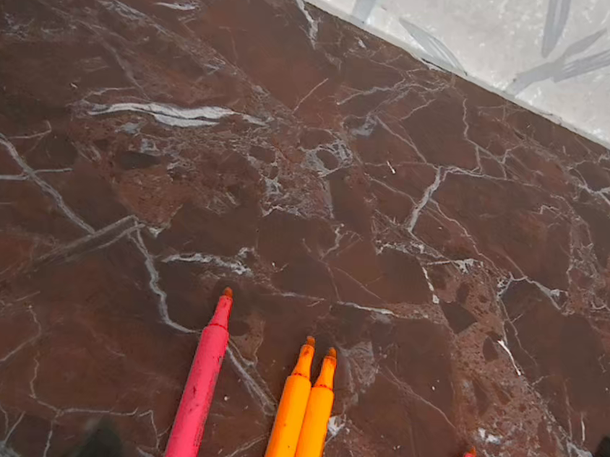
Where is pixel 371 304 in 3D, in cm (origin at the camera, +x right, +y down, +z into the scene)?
(4.8, 4.9, 34.5)

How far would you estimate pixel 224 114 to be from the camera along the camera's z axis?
1.238ft

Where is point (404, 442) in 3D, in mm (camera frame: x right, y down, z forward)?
(63, 124, 309)

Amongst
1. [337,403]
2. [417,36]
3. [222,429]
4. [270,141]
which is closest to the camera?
[222,429]

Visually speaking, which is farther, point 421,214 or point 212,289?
point 421,214

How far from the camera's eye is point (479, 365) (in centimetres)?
35.3

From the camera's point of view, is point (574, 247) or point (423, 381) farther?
point (574, 247)

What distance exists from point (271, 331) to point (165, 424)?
76mm

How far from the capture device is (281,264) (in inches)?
13.20

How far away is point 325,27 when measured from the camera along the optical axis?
1.538ft

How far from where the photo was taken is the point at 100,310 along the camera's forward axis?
286 mm

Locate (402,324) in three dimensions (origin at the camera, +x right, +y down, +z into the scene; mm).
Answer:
(71, 63, 346)

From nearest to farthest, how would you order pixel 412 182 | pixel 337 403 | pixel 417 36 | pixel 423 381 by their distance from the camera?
pixel 337 403
pixel 423 381
pixel 412 182
pixel 417 36

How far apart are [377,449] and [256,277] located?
12.4 centimetres

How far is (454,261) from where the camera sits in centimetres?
38.9

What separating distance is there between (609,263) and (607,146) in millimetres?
207

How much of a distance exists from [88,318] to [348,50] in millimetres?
320

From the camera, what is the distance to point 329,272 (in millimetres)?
345

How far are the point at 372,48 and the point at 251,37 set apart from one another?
0.127 metres

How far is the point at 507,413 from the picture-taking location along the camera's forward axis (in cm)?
34.2

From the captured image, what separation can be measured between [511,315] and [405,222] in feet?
0.360

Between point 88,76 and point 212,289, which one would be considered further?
point 88,76

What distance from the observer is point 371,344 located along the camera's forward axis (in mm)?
331
